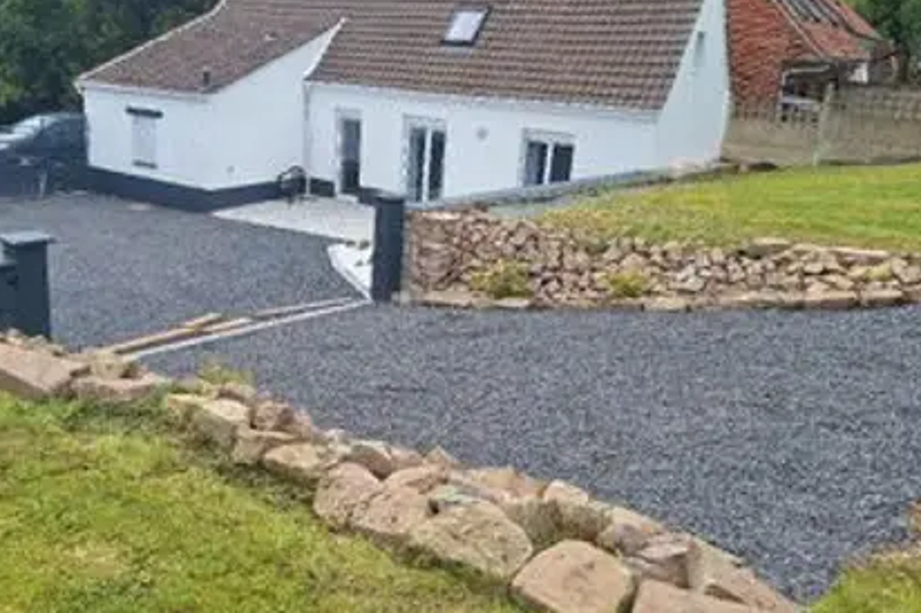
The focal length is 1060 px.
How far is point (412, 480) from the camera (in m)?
5.137
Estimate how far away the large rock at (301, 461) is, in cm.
527.0
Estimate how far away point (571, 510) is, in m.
4.738
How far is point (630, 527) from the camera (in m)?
4.641
